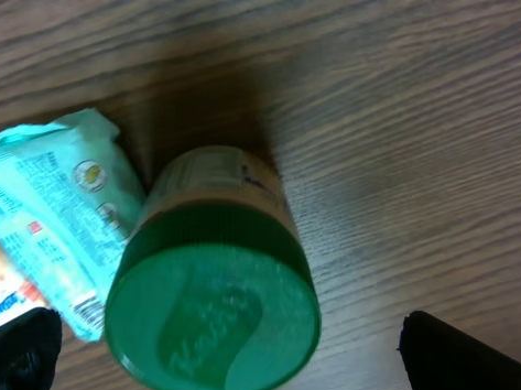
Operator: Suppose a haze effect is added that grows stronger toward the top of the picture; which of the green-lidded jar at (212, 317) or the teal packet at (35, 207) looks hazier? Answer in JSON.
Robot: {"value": "the teal packet"}
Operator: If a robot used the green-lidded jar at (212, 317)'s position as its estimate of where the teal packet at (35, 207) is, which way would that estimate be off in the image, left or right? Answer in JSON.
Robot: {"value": "right"}
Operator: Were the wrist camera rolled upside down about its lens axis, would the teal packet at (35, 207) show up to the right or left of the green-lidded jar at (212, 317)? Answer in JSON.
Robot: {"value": "right"}
